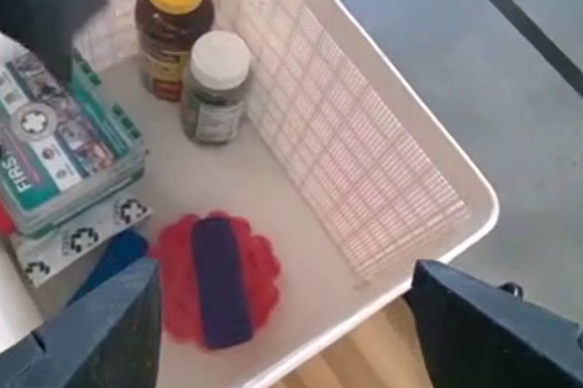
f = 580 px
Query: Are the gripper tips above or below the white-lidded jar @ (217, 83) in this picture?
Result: The gripper tips appear below the white-lidded jar @ (217, 83) in the picture.
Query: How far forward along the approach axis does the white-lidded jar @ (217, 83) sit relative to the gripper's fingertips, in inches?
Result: Approx. 16.0 inches.
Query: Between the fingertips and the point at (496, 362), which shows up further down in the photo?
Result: The point at (496, 362) is further down in the photo.
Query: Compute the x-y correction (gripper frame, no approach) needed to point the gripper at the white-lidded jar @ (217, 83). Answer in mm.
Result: Go 32 millimeters left and 42 millimeters down.
